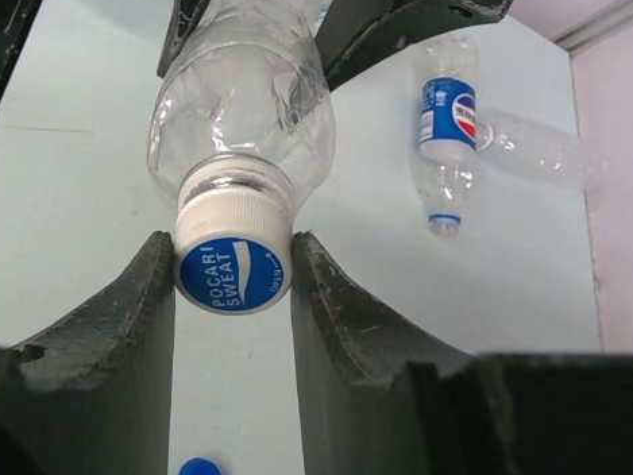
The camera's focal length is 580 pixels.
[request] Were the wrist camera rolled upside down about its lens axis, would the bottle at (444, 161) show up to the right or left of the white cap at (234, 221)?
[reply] left
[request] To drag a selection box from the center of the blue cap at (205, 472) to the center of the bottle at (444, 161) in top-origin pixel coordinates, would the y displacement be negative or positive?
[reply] negative
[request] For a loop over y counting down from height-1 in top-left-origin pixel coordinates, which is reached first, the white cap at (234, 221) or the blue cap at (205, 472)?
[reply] the blue cap
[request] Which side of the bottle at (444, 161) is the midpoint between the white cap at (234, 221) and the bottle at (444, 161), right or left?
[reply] left
